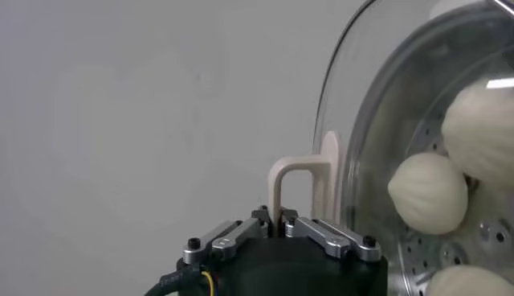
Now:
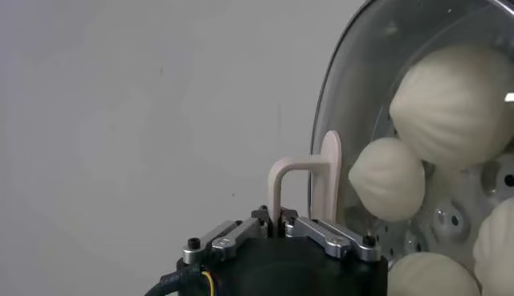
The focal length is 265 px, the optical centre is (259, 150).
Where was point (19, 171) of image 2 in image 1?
[60, 162]
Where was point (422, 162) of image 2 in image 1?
[465, 177]
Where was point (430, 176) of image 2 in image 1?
[472, 191]
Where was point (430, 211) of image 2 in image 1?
[471, 225]
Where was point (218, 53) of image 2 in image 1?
[253, 60]
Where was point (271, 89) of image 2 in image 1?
[302, 97]
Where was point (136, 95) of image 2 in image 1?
[173, 96]
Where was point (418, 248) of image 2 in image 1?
[456, 261]
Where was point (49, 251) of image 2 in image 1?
[82, 239]
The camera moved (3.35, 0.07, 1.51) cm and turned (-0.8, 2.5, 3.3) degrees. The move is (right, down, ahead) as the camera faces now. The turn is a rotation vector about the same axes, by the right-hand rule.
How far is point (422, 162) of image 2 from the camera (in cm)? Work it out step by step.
Same point in image 1: (465, 177)
Lens distortion: small
Corrected for the turn = (465, 177) rotated by (0.8, -2.5, -3.3) degrees = (448, 161)
Parallax in x = 448 - 422 = 26 px
Pixels from centre = 448 - 259 = 189 px
Depth = (focal length * move right - pixels from centre * move ahead) / parallax = (265 * 3.35 - 189 * 1.51) / 26 = (887.75 - 285.39) / 26 = 602.36 / 26 = 23.2 cm
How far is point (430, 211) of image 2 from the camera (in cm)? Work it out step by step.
Same point in image 1: (471, 225)
Lens distortion: small
Corrected for the turn = (471, 225) rotated by (0.8, -2.5, -3.3) degrees = (456, 207)
Parallax in x = 456 - 430 = 26 px
Pixels from centre = 456 - 259 = 197 px
Depth = (focal length * move right - pixels from centre * move ahead) / parallax = (265 * 3.35 - 197 * 1.51) / 26 = (887.75 - 297.47) / 26 = 590.28 / 26 = 22.7 cm
